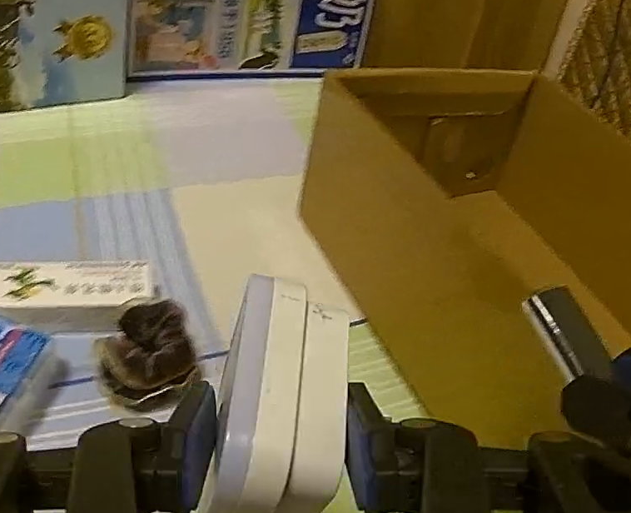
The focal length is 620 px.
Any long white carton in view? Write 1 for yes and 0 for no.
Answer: 1
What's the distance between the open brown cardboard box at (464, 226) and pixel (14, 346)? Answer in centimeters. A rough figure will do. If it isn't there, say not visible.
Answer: 25 cm.
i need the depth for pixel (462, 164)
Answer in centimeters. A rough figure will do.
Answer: 54 cm.
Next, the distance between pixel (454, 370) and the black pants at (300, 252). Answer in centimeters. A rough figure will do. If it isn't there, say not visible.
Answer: not visible
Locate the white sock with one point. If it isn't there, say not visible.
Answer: not visible
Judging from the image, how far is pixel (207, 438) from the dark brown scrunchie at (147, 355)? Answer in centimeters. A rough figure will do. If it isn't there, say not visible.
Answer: 22 cm.
